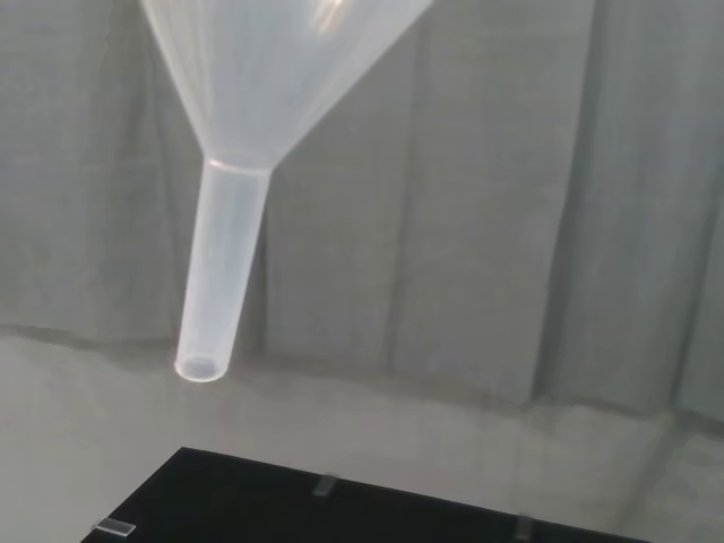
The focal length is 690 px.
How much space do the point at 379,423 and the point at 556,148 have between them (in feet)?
1.68

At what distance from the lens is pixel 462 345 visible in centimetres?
94.5

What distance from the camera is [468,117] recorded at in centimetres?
79.8

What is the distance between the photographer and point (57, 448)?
121.8 cm

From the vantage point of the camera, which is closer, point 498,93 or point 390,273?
point 498,93

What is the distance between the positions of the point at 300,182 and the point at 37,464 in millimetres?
771

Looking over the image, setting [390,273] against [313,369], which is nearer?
[390,273]

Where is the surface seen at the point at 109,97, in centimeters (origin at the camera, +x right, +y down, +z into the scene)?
(-32.3, -22.1, 87.9)

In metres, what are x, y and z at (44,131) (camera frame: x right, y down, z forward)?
(-0.417, -0.184, 0.907)

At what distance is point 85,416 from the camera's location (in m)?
1.18

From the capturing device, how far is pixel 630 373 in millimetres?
919

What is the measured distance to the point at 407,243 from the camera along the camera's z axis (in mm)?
881

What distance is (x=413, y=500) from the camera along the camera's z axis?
2.822 ft

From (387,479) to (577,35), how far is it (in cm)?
72.0

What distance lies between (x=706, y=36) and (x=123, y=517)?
85.0 cm

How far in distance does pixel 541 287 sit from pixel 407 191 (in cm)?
21.4

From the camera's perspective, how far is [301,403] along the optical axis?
1.10 m

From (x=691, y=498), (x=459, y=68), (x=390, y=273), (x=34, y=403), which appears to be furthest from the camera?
(x=34, y=403)

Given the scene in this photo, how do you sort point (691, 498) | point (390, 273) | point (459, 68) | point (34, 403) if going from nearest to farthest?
point (459, 68), point (390, 273), point (691, 498), point (34, 403)

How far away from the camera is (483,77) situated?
0.78 m

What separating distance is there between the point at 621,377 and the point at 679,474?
0.22m

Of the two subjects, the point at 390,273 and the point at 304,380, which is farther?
the point at 304,380

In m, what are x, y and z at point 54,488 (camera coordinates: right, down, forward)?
(-0.558, 0.389, 1.255)
